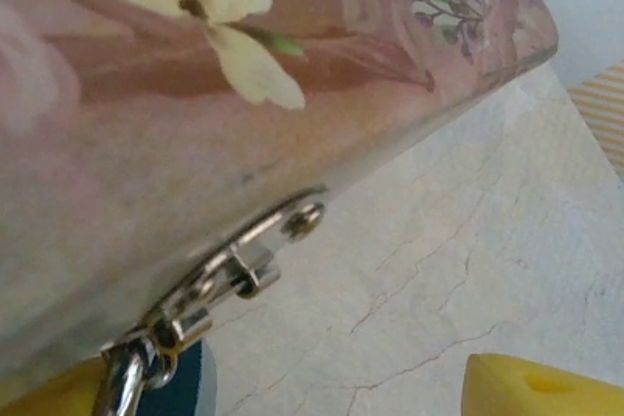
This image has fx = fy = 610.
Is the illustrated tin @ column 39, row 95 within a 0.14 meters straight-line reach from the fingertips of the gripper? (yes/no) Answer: yes
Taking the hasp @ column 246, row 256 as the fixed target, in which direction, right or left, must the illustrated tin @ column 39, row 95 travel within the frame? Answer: right
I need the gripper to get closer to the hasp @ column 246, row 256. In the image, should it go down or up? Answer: up
